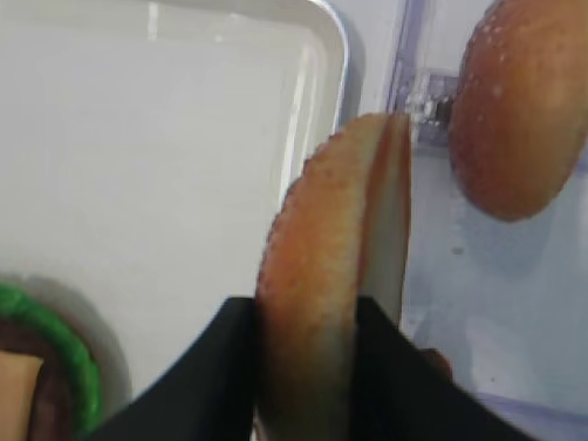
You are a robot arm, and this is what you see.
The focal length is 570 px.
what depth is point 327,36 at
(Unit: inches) 10.3 in or so.
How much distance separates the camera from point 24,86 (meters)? 0.283 m from the camera.
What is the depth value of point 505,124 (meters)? Estimated at 0.184 m.
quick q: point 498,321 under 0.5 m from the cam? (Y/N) Y
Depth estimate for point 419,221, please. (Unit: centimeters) Estimated at 27.1 cm.
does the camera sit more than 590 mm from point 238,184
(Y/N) N
